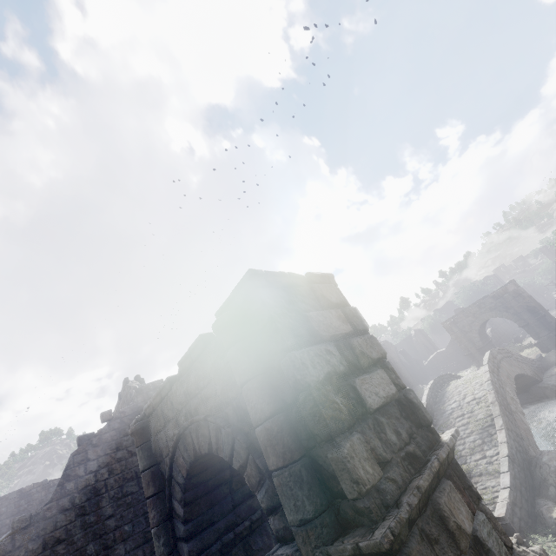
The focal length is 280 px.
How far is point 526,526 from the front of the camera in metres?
7.73

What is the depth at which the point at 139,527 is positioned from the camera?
10250 millimetres

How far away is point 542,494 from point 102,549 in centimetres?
1471

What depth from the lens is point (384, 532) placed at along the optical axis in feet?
9.64

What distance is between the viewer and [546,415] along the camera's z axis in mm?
16328

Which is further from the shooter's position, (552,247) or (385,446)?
(552,247)

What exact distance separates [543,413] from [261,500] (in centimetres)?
2039

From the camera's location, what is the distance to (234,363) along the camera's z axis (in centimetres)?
459

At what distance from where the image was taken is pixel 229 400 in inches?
206

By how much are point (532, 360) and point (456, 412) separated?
32.6 ft

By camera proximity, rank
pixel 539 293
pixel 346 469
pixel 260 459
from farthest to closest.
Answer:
pixel 539 293 → pixel 260 459 → pixel 346 469

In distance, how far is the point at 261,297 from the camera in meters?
4.61

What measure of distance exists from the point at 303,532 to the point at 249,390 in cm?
185

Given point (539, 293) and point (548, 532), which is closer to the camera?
point (548, 532)

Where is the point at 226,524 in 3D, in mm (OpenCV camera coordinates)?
(-1291, 6150, 6941)

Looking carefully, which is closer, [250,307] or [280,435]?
[280,435]

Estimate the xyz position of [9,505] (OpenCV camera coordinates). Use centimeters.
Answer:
(-2078, 1756, 2148)

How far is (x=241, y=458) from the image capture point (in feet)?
16.1

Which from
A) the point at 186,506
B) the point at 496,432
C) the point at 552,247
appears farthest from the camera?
the point at 552,247

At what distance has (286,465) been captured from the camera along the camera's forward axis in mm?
3797

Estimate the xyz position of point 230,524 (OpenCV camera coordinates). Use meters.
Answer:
(-1.19, 6.20, 7.00)

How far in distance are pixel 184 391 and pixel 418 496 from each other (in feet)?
16.2

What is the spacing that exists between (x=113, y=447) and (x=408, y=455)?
11966 mm
